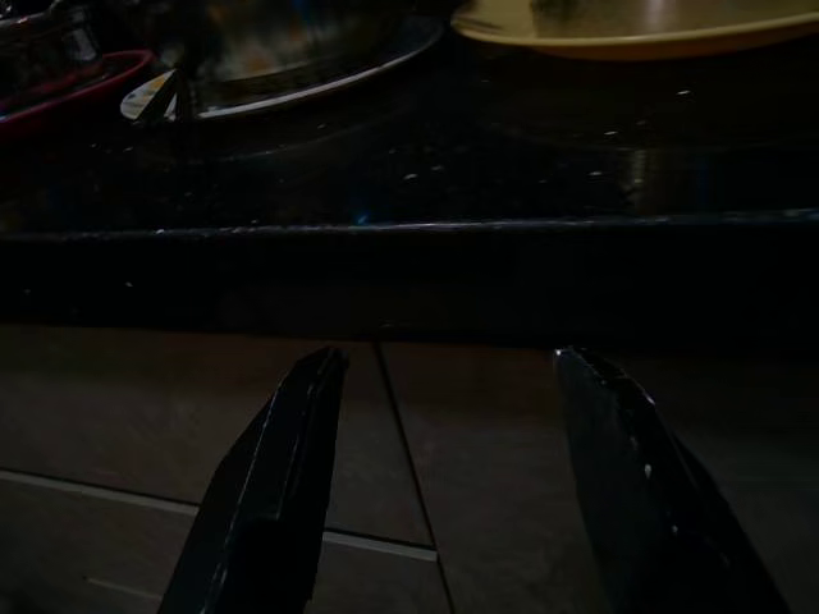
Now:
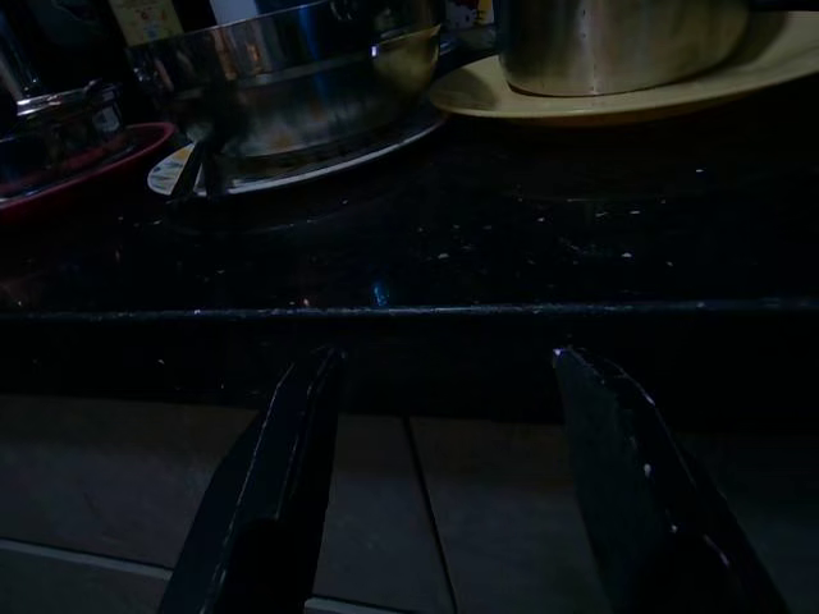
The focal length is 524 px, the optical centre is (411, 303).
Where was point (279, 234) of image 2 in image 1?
[253, 159]
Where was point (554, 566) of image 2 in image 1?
[526, 492]
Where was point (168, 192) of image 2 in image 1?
[136, 116]
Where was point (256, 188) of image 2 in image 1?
[229, 112]
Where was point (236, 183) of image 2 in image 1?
[210, 109]
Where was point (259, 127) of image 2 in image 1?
[233, 48]
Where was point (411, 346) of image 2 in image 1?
[378, 266]
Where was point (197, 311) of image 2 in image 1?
[161, 230]
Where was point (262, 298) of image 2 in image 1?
[230, 219]
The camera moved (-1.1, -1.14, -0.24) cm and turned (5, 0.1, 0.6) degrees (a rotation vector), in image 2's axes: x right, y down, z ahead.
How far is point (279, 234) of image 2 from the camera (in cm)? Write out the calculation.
In image 1: (253, 159)
Lens distortion: small
Corrected for the turn = (253, 159) rotated by (-5, -0.1, -0.6) degrees = (254, 209)
Disparity in x = 254 − 279 = -25 px
Pixels from centre = 254 − 411 = -157 px
Depth = (focal length × move right − pixels from centre × move ahead) ÷ disparity = (524 × (-1.1) − (-157) × (-0.24)) ÷ (-25) = (-576.4 − 37.68) ÷ (-25) = -614.08 ÷ (-25) = 24.6 cm
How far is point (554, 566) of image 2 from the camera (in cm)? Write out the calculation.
In image 1: (526, 492)
Lens distortion: small
Corrected for the turn = (526, 492) rotated by (-5, -0.1, -0.6) degrees = (531, 544)
Disparity in x = 531 − 554 = -23 px
Pixels from centre = 531 − 411 = 120 px
Depth = (focal length × move right − pixels from centre × move ahead) ÷ disparity = (524 × (-1.1) − 120 × (-0.24)) ÷ (-23) = (-576.4 − (-28.8)) ÷ (-23) = -547.6 ÷ (-23) = 23.8 cm
